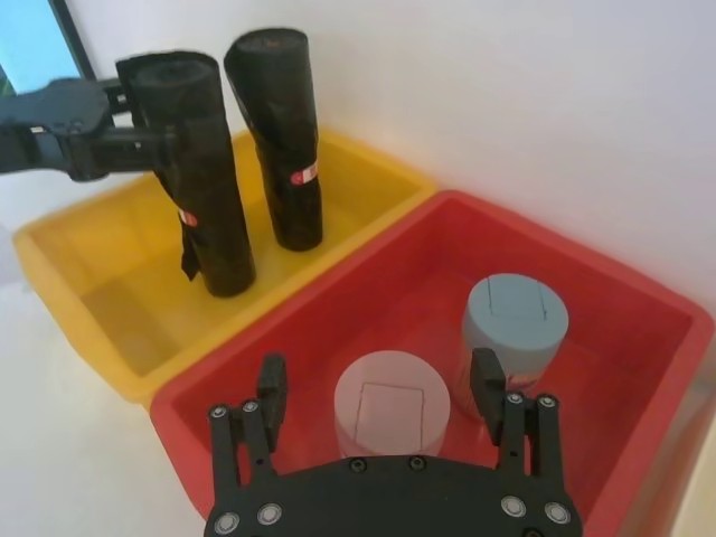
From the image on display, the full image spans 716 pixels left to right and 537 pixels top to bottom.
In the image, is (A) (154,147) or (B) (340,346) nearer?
(A) (154,147)

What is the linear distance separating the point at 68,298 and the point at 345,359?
0.16 metres

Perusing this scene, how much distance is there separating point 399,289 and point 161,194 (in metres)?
0.20

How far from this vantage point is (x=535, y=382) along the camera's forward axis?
227 mm

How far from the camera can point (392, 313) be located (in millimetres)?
313

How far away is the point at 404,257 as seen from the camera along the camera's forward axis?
29.7 cm

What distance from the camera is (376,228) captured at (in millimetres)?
286

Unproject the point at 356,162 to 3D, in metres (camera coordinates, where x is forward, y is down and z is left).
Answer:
(0.358, -0.086, 0.003)

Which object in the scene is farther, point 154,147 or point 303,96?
point 303,96

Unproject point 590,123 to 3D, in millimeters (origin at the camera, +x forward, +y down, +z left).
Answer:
(256, -85, -135)

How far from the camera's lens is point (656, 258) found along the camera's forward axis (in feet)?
0.87

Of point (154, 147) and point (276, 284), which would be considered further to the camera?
point (276, 284)

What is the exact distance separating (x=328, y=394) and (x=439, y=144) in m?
0.20

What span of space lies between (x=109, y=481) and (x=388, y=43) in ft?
1.09

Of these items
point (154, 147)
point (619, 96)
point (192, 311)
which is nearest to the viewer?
point (154, 147)

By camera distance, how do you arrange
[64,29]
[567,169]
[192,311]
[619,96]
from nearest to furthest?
[619,96] → [567,169] → [192,311] → [64,29]

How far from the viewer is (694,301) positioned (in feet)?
0.86

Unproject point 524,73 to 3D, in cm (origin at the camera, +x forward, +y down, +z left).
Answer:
(26.6, -11.9, -10.0)

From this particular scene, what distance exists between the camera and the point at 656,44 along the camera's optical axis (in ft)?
0.70

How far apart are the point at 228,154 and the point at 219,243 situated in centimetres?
6.1

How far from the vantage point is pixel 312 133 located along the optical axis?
11.93 inches

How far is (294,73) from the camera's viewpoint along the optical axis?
0.27 m
